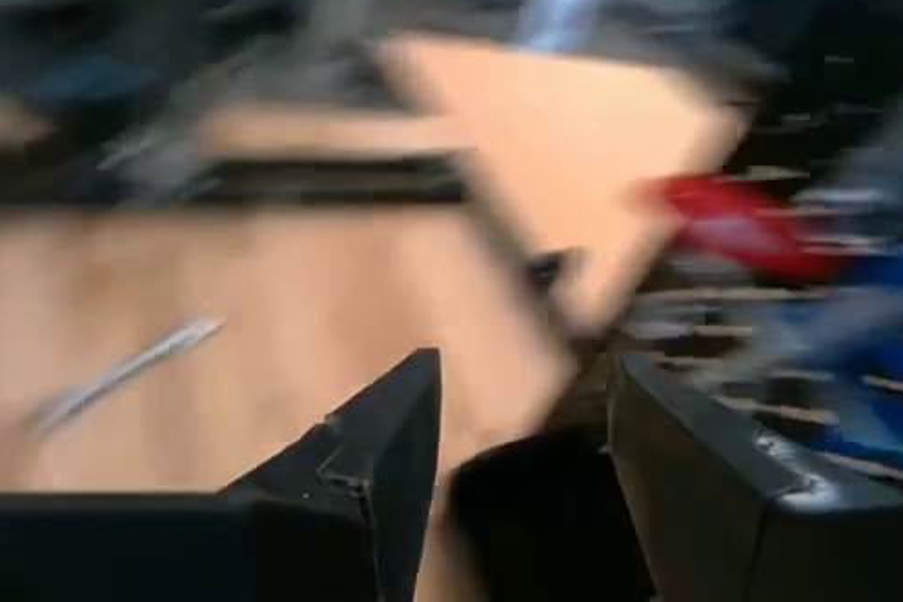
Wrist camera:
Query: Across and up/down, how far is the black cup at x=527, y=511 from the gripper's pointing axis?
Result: right: 0.027 m, then down: 0.217 m
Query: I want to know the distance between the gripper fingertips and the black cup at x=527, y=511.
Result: approximately 0.298 m
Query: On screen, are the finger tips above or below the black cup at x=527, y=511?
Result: above
